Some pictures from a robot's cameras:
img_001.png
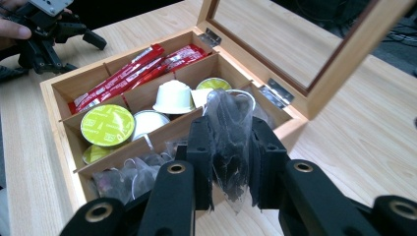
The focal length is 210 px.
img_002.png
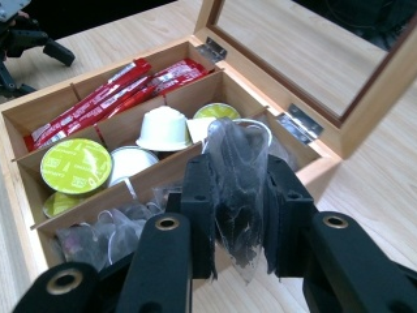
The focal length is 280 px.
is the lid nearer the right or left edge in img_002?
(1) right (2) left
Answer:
1
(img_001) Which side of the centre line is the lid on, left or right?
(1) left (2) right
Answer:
2
